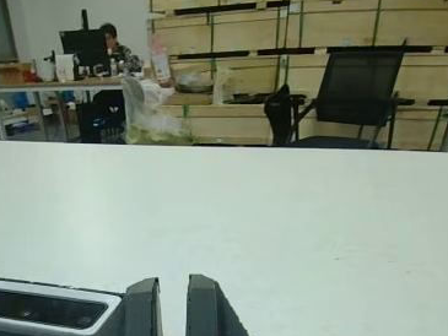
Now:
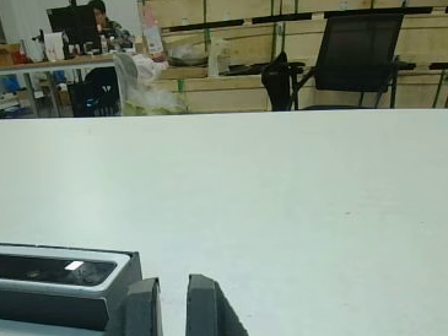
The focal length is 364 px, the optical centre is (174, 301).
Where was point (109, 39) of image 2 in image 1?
[119, 63]
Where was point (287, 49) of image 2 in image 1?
[290, 81]
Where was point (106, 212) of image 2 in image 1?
[103, 245]
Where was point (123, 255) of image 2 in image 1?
[114, 297]
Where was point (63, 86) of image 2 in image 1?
[71, 105]
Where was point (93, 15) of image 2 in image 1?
[104, 39]
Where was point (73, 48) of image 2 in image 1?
[83, 70]
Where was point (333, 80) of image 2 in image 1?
[333, 112]
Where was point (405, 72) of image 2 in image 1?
[404, 108]
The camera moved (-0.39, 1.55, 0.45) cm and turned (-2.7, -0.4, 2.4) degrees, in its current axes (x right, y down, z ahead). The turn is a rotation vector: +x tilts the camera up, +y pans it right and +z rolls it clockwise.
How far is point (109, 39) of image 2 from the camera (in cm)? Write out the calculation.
In image 1: (119, 63)
Lens distortion: small
Corrected for the turn = (119, 63) rotated by (2.7, 0.4, -2.4) degrees = (109, 41)
Parallax in y = 41 - 39 = 2 px, too small to triangulate
Depth by eye ~ 315.8 cm
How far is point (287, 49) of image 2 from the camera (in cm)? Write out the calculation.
In image 1: (290, 81)
Lens distortion: small
Corrected for the turn = (290, 81) rotated by (2.7, 0.4, -2.4) degrees = (286, 51)
Parallax in y = 51 - 49 = 2 px, too small to triangulate
Depth by eye ~ 233.6 cm
